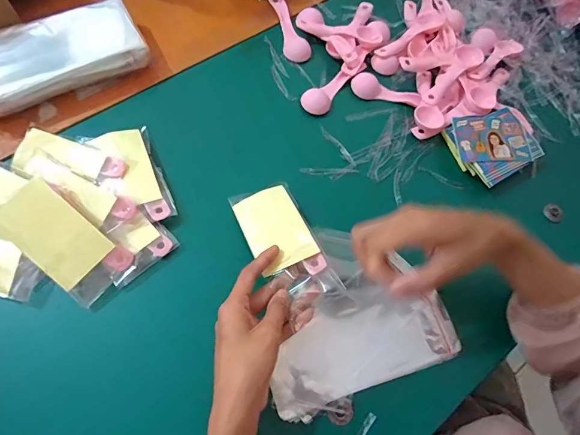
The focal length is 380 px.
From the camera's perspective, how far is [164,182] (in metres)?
0.401

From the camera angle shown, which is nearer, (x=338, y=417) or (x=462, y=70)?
(x=338, y=417)

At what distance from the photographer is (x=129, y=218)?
37.3 centimetres

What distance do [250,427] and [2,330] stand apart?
23.7 cm

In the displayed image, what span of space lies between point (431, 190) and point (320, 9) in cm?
29.4

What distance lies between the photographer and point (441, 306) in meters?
0.371

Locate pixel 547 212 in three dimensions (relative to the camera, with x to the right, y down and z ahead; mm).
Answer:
(301, -5, 433)

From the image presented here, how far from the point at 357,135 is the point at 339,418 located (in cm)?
31.2

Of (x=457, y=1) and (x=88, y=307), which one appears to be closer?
(x=88, y=307)

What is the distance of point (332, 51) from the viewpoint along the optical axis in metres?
0.489

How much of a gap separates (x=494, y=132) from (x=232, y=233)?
0.327 m

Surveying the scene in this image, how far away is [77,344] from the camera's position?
1.126ft

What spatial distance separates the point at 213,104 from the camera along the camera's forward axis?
1.606 feet

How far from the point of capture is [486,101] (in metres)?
0.465

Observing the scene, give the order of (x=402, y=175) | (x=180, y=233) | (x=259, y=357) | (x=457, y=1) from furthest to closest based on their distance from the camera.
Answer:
(x=457, y=1), (x=402, y=175), (x=180, y=233), (x=259, y=357)

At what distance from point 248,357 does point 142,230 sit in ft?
0.587

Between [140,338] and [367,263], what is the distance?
23.5 centimetres

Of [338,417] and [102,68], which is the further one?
[102,68]

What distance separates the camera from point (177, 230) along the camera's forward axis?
1.288 feet

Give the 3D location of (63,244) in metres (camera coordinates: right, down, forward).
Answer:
(-0.208, 0.025, 0.348)

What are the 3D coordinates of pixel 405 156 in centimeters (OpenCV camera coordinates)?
(14.0, -7.3, 45.3)

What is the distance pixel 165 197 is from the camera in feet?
1.286

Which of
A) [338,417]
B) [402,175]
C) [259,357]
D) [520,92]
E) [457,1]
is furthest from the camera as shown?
[457,1]
